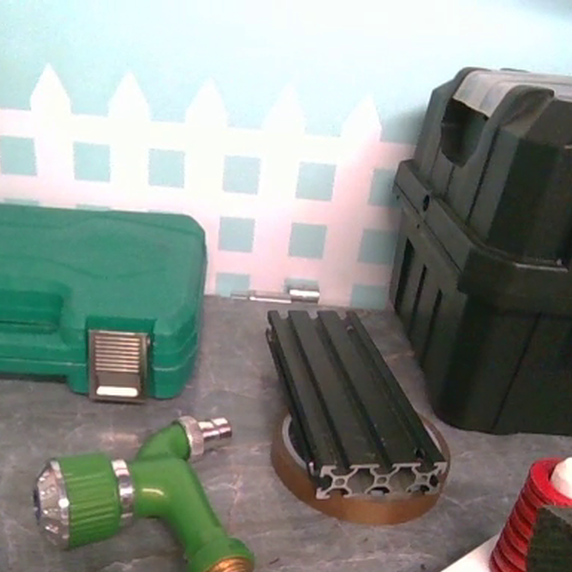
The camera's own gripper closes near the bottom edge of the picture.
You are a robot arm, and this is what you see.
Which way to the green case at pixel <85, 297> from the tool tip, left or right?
left
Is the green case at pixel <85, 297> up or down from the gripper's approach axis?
down
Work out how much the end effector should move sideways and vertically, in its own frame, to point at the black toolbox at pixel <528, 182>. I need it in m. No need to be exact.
0.13 metres right, 0.03 metres up
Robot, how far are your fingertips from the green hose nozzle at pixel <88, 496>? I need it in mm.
160 millimetres
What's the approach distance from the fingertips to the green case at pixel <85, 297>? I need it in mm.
259 millimetres
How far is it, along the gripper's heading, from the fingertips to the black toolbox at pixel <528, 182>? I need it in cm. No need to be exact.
22 centimetres
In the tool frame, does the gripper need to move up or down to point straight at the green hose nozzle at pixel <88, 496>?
down
